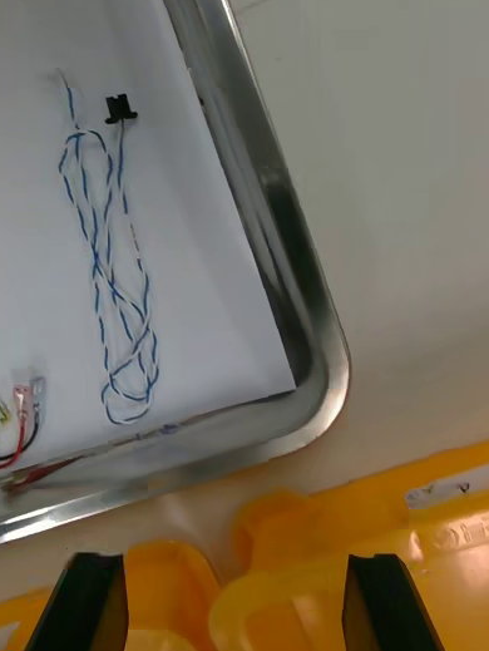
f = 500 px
distance from the point at [94, 226] to the metal tray near [305, 302]?

10.2 cm.

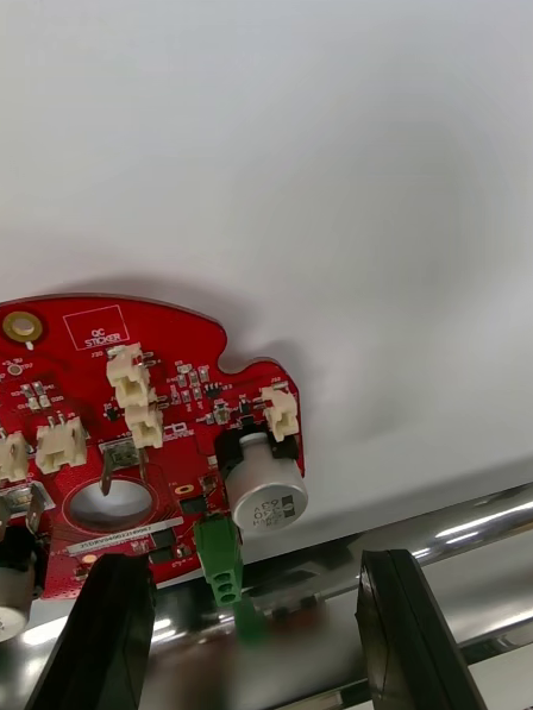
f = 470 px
distance from the round red circuit board near [142, 418] to the metal tray near [462, 538]?

10.4 cm.

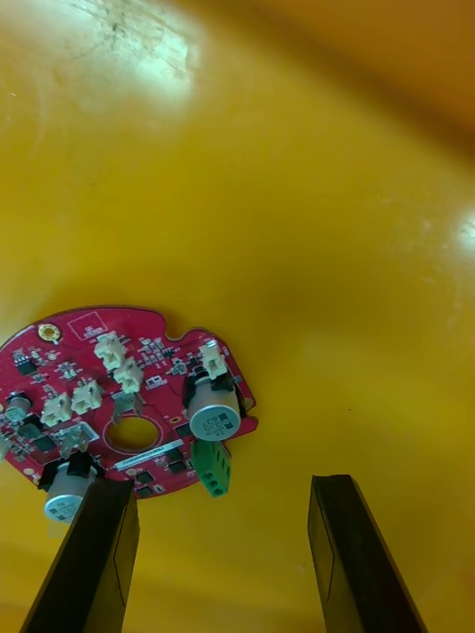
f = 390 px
distance from the point at [426, 360] to the point at [333, 410]?

3.9 cm.

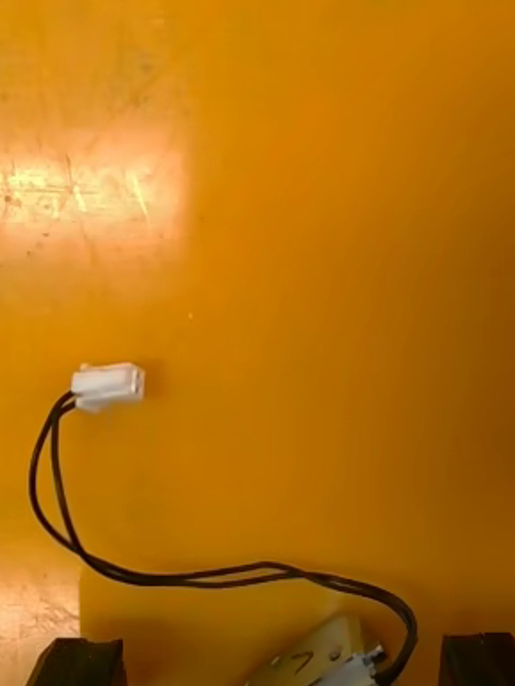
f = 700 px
distance from the point at [316, 346] to the point at [148, 494]?

3.3 cm.

